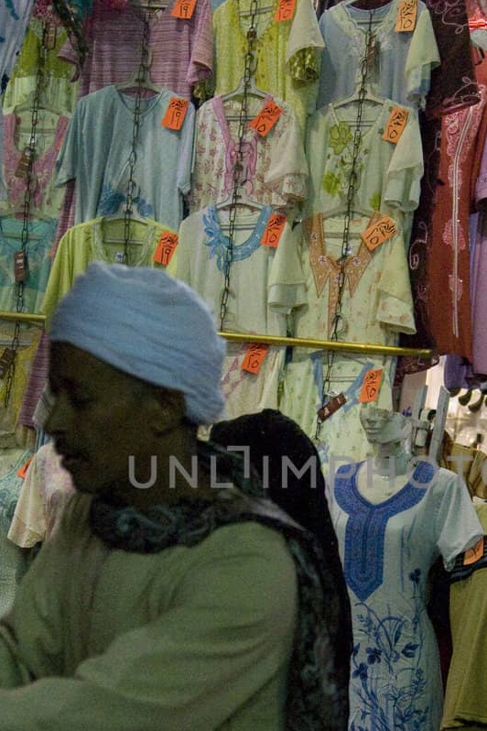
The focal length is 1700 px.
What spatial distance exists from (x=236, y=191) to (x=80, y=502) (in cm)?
331

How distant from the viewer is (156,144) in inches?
232

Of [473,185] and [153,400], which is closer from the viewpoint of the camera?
[153,400]

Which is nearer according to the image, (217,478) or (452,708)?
(217,478)

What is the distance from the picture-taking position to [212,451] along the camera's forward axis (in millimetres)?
2589

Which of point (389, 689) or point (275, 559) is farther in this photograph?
point (389, 689)

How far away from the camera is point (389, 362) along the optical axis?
18.7ft

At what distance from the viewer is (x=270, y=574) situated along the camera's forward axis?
240 centimetres

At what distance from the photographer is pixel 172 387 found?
2435mm

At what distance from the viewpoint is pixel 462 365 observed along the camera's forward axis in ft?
19.8

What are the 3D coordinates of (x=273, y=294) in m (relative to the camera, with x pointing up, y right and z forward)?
(0.24, 0.10, 5.71)

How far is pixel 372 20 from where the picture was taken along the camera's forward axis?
592 cm

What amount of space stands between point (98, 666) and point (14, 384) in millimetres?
3581

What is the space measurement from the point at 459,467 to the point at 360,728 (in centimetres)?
196

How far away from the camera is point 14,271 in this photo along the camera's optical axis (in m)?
5.86

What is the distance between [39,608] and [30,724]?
1.15 ft

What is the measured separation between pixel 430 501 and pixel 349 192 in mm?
1092

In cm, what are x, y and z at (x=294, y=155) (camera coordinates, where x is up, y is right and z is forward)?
(70, 17, 573)

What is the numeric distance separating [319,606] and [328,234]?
11.2 feet

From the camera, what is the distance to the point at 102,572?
248cm

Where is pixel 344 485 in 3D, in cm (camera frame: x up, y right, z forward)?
(-40, 34, 566)
